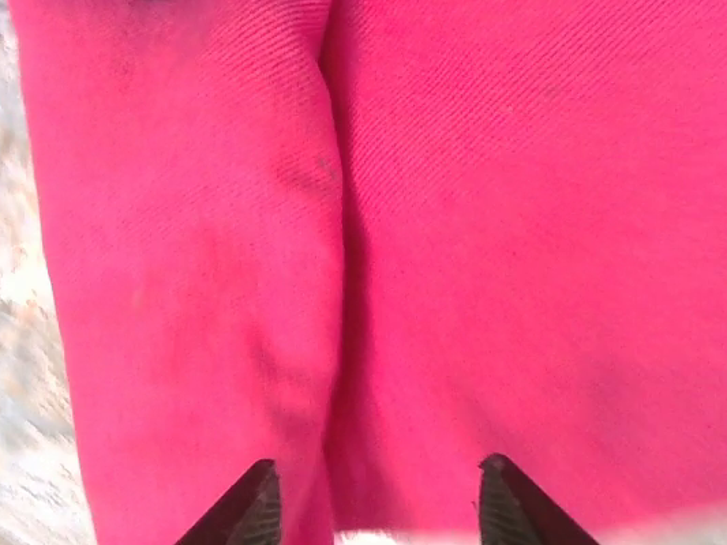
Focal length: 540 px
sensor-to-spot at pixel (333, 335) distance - 134mm
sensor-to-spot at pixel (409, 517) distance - 148mm
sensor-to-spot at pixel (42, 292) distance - 193mm
